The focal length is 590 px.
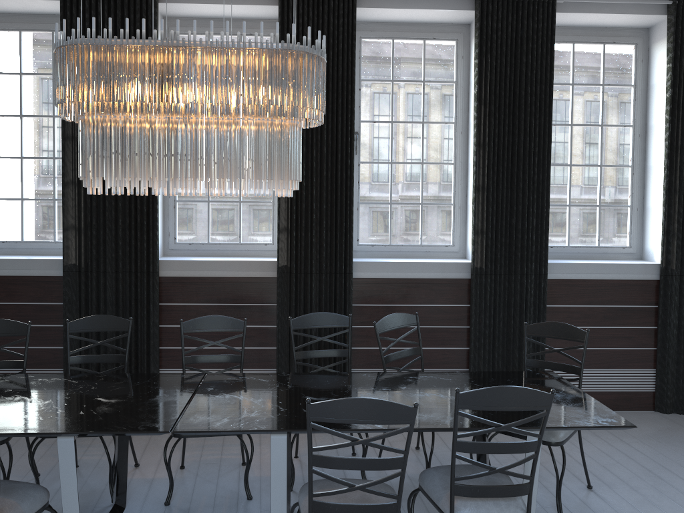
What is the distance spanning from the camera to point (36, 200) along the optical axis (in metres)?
4.94

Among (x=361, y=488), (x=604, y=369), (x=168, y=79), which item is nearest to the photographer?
(x=361, y=488)

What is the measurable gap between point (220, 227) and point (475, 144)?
220cm

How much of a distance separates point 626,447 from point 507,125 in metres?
2.49

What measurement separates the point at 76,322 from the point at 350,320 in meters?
1.71

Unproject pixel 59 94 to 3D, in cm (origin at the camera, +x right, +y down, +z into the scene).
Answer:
(-127, -62, 267)

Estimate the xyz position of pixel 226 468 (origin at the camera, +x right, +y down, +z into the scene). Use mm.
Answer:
(-724, 1472, 3695)

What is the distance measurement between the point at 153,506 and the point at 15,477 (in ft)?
3.23

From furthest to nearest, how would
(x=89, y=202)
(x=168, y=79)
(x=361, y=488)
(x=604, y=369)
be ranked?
(x=604, y=369), (x=89, y=202), (x=168, y=79), (x=361, y=488)

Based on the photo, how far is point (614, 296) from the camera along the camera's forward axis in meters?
4.80

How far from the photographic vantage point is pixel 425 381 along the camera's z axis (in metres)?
3.21

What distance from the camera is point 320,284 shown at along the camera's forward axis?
183 inches

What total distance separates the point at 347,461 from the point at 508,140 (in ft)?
10.5

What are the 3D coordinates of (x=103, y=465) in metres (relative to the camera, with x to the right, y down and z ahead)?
(-1.50, 1.46, 3.72)

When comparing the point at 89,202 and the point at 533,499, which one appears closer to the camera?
the point at 533,499

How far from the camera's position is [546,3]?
4580 millimetres

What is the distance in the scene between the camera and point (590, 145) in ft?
16.7

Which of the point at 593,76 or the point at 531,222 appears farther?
the point at 593,76

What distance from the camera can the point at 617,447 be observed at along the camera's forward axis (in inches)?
161

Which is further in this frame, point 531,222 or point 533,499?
point 531,222

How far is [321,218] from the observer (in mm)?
4617

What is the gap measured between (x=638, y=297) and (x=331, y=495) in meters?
3.48

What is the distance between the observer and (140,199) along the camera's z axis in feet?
14.9
